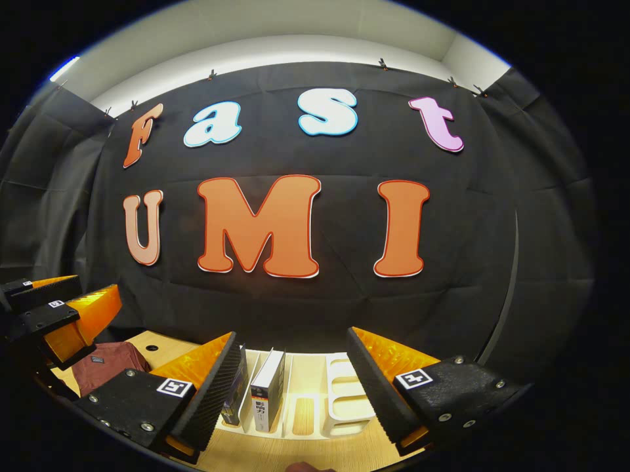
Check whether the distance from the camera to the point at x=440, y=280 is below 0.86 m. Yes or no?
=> Yes
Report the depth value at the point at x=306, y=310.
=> 58.4 cm
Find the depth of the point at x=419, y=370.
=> 7.2 cm
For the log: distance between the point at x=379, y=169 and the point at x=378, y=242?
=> 23.3 cm
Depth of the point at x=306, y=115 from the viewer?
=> 56.8 cm
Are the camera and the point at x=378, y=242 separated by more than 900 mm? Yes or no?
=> No
